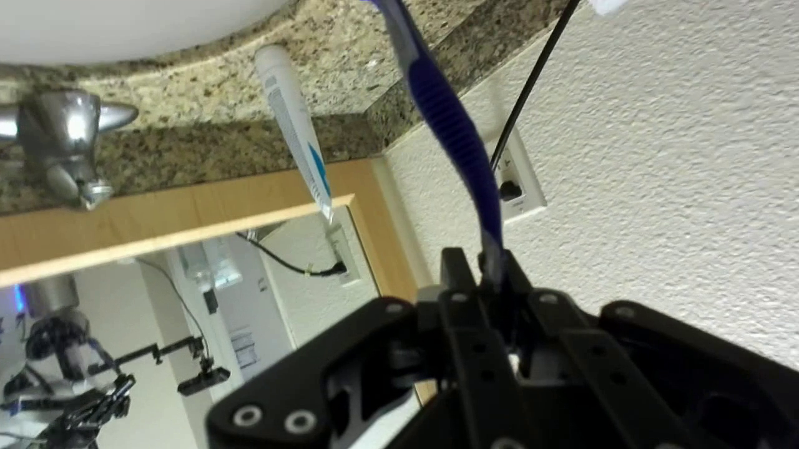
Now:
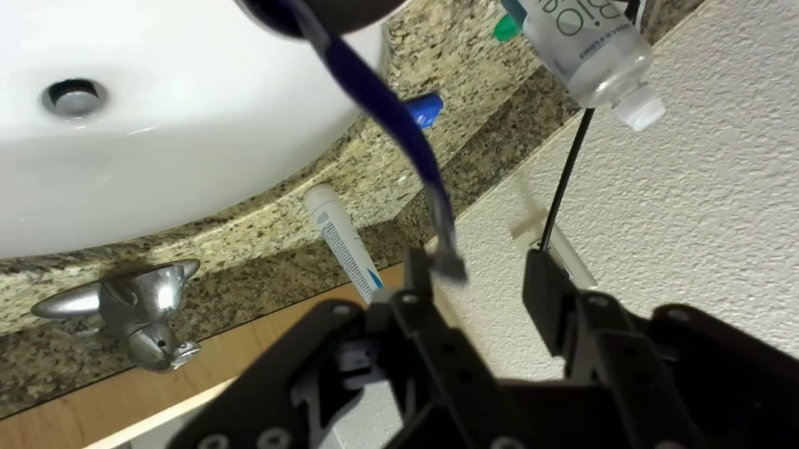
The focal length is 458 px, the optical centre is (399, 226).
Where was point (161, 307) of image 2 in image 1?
[71, 137]
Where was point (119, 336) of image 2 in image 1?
[39, 169]
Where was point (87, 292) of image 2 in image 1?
[4, 116]
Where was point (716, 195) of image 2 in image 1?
[682, 124]
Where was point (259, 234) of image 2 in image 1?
[206, 93]
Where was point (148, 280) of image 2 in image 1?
[56, 103]
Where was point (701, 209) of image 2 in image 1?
[664, 138]
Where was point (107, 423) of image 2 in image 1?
[22, 253]
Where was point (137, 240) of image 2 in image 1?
[61, 66]
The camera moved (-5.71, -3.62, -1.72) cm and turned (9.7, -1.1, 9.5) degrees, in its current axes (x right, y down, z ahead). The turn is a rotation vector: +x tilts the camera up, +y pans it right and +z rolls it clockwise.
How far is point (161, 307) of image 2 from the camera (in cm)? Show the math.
Same point in image 1: (71, 137)
Lens distortion: small
Without the rotation = (71, 137) rotated by (-9.7, 1.1, -9.5) degrees = (83, 269)
Parallax in x = 83 - 161 = -78 px
Pixels from centre = 83 - 399 = -316 px
Depth = (focal length * move right - pixels from centre * move ahead) / parallax = (458 * (-5.71) - (-316) * (-1.72)) / (-78) = (-2615.18 - 543.52) / (-78) = -3158.7 / (-78) = 40.5 cm
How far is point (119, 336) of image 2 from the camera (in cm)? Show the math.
Same point in image 1: (39, 169)
Lens distortion: small
Without the rotation = (39, 169) rotated by (-9.7, 1.1, -9.5) degrees = (53, 306)
Parallax in x = 53 - 119 = -66 px
Pixels from centre = 53 - 399 = -346 px
Depth = (focal length * move right - pixels from centre * move ahead) / parallax = (458 * (-5.71) - (-346) * (-1.72)) / (-66) = (-2615.18 - 595.12) / (-66) = -3210.3 / (-66) = 48.6 cm
